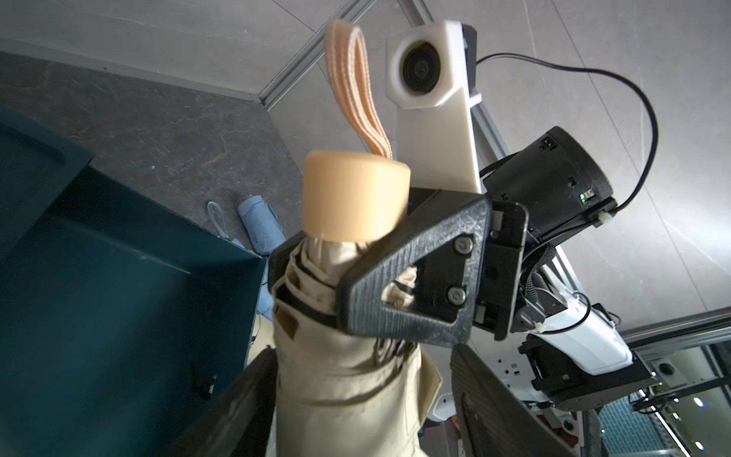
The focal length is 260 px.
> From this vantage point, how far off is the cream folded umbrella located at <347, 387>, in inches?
Maybe 2.9in.
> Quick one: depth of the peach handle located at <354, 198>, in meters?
It's roughly 0.070m from the lens.
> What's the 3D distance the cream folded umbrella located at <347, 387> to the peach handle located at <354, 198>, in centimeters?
Best guess: 5.1cm.
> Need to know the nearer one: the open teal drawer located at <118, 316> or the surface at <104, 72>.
The closer one is the open teal drawer located at <118, 316>.
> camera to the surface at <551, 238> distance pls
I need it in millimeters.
Maybe 192mm.
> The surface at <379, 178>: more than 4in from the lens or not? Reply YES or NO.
NO
